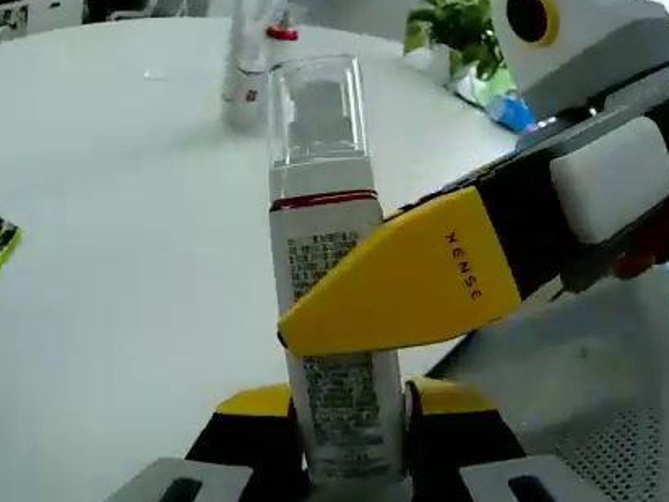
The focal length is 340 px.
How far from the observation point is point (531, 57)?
101 mm

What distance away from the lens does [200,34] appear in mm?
719

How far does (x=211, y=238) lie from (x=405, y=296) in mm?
240

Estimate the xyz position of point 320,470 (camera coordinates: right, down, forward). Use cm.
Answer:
(-0.5, 5.9, 8.0)

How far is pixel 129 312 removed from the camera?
0.20 m

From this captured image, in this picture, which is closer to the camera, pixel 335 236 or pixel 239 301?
pixel 335 236

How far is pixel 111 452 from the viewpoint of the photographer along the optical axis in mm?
137

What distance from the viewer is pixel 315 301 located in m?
0.06

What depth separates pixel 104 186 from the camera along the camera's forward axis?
272 millimetres

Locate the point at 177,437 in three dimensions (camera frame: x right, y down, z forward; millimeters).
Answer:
(-89, 106, 159)

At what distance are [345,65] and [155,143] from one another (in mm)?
338

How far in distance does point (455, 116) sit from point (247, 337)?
72.2 centimetres

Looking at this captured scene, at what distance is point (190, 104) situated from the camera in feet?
1.38

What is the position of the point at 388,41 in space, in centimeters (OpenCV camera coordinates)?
(24.4, -98.2, 139.0)

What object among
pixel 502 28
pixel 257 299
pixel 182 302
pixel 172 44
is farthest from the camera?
pixel 172 44

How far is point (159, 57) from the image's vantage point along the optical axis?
0.54m

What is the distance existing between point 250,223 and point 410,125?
408 mm

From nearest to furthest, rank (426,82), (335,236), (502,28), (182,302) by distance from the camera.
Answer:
1. (335,236)
2. (502,28)
3. (182,302)
4. (426,82)

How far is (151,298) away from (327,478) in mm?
187

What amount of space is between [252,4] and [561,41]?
34.9 centimetres

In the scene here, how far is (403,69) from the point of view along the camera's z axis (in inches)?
37.99

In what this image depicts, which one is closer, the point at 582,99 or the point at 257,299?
the point at 582,99
